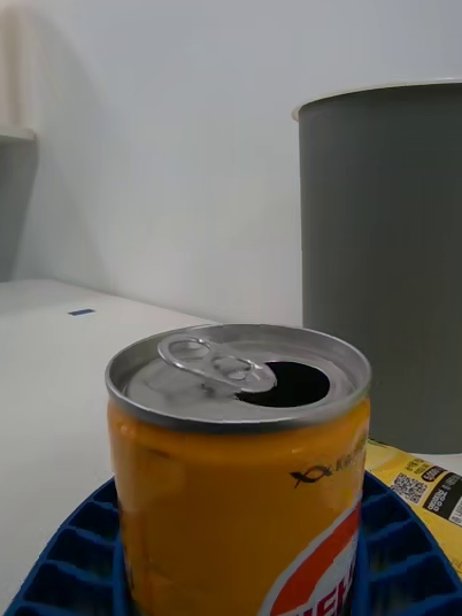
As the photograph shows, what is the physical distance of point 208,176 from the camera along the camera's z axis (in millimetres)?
580

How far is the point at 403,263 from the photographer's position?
0.273 meters

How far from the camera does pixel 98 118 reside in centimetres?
67.6

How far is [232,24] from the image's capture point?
51.8cm

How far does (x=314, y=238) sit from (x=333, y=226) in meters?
0.025

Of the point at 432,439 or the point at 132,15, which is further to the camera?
the point at 132,15

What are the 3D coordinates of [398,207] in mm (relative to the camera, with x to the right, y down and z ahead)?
(98, -59, 265)

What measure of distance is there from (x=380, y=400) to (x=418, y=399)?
25 mm

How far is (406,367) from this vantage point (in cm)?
29.2

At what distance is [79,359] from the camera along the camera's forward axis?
18.18 inches

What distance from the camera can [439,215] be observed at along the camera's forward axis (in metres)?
0.257

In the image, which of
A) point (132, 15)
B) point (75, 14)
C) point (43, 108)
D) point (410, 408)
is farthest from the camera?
point (43, 108)

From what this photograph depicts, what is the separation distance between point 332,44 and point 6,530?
491 millimetres

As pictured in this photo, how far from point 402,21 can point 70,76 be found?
49.5 centimetres

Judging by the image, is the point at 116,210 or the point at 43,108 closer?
the point at 116,210

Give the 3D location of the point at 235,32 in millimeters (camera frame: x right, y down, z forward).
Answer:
(5, -312, 518)

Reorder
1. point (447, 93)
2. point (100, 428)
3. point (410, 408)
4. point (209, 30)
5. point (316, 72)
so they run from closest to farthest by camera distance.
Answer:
point (447, 93) < point (410, 408) < point (100, 428) < point (316, 72) < point (209, 30)

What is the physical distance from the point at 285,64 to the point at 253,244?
0.198m

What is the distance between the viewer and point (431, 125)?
0.795 ft

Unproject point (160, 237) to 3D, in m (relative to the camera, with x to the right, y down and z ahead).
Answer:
(-0.100, -0.100, 0.650)

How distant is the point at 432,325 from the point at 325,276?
7.8 centimetres

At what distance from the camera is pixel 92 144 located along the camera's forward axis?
2.277 feet
